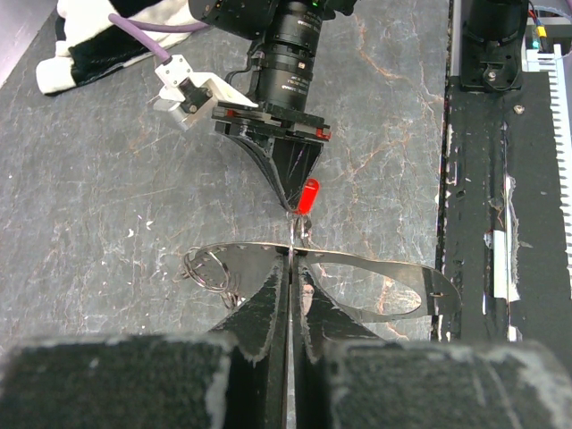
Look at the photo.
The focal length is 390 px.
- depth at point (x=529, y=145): 41.6 centimetres
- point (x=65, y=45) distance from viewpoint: 59.6 centimetres
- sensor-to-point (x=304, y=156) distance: 40.0 centimetres
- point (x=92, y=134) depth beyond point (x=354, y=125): 8.2 centimetres
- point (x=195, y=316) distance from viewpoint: 40.7 centimetres
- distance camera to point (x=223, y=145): 50.2 centimetres
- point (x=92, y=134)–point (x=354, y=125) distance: 37.2 centimetres
